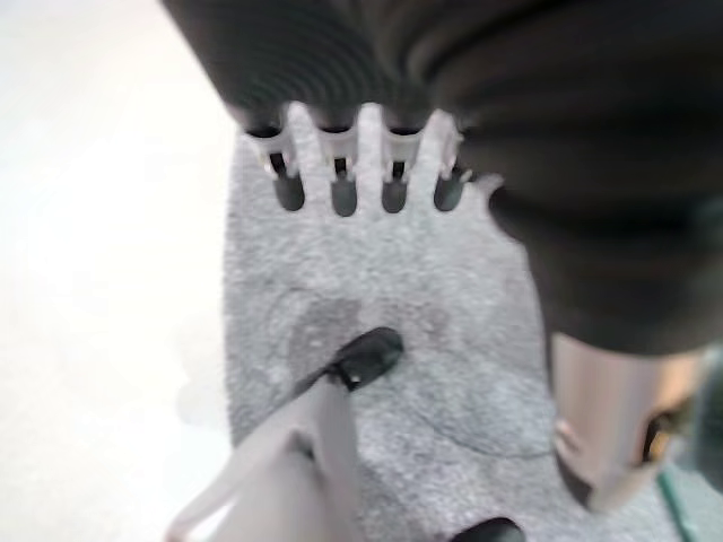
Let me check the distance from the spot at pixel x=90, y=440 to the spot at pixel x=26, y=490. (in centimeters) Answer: 13.9 centimeters
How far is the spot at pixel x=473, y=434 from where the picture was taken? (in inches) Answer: 22.3 inches
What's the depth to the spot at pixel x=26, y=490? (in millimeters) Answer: 566 millimeters
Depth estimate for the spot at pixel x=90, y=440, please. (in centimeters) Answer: 57.4 centimeters
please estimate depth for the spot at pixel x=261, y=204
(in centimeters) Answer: 61.2 centimeters
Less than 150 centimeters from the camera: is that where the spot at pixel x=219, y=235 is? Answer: yes
